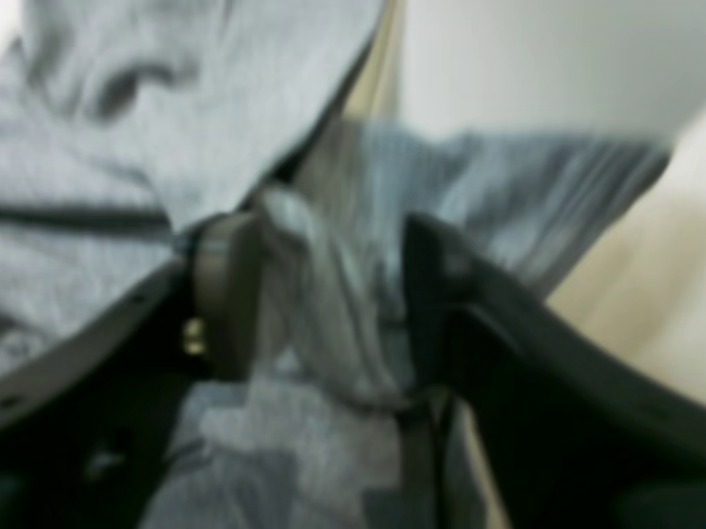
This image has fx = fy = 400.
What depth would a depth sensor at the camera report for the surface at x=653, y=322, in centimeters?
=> 14.7 cm
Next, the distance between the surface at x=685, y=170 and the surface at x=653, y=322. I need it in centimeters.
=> 5.4 cm
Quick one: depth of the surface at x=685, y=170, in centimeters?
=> 14.6 cm
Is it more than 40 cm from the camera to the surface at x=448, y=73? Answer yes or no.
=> no
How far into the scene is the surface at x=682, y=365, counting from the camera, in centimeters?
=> 14.4 cm
